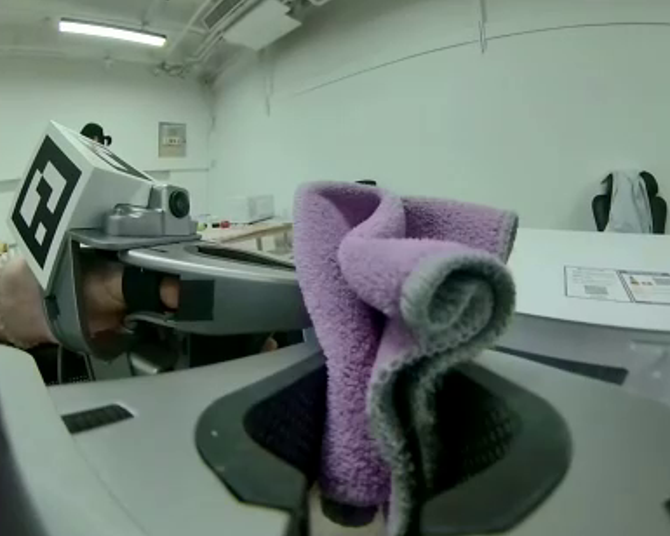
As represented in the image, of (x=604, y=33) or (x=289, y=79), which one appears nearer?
(x=604, y=33)

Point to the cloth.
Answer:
[392, 328]

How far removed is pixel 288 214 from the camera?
3066mm

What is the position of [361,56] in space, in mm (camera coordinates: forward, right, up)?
(1920, 161, 1912)

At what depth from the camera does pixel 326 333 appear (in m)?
0.092

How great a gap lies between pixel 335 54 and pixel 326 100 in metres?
0.481

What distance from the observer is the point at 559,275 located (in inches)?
6.54

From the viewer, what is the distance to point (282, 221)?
2684 millimetres

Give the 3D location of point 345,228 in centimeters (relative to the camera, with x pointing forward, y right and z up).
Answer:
(10.9, 0.4, 1.6)

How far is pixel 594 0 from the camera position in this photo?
1.952 ft

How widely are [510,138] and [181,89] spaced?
4756 millimetres

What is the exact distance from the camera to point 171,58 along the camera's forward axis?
9.579 ft

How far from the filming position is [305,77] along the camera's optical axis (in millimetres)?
2428

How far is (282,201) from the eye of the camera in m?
3.085

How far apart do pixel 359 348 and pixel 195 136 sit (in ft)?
16.407

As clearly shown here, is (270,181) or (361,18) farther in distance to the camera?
(270,181)

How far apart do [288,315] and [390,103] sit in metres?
2.259
